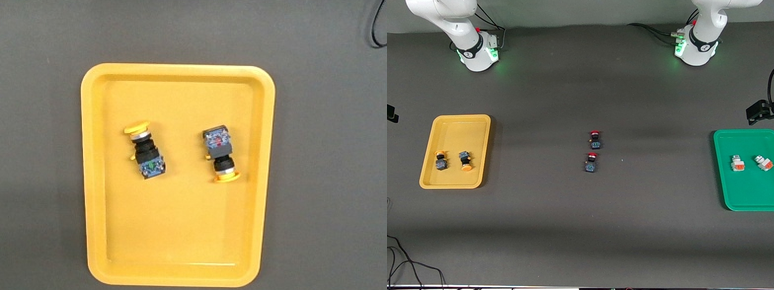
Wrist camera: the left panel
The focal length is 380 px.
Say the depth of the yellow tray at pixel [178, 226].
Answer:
approximately 59.0 cm
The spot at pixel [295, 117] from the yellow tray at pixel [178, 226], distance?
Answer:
approximately 23.9 cm
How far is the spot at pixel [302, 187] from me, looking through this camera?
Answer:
approximately 59.1 cm
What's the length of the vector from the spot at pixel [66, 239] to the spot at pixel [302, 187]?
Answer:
approximately 37.6 cm
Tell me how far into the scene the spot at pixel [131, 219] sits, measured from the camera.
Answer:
approximately 58.4 cm
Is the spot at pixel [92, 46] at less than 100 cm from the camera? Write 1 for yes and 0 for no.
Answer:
1
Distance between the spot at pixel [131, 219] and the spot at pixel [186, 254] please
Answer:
approximately 10.4 cm
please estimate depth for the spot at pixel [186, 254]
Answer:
approximately 59.9 cm
